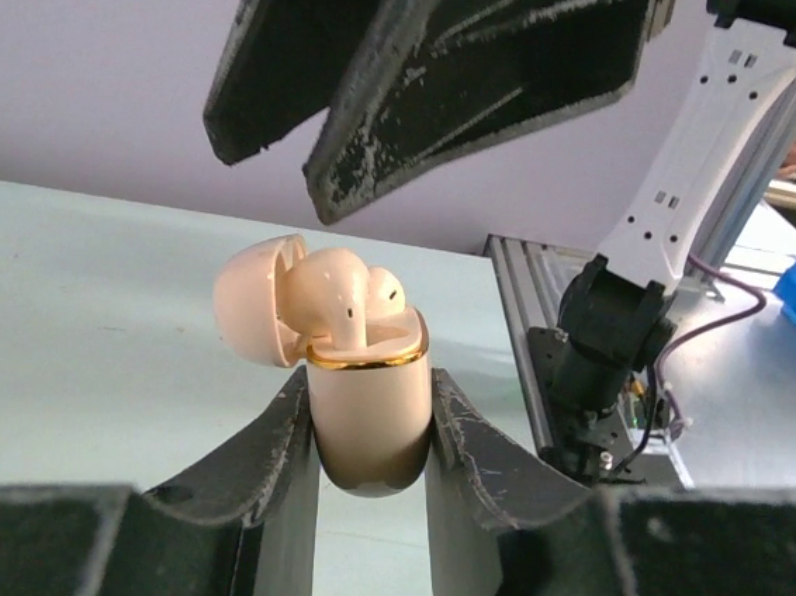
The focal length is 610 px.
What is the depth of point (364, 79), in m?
0.104
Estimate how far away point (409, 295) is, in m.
0.679
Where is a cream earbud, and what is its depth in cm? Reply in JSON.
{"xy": [325, 283], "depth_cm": 10.3}
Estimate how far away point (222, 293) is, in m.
0.104
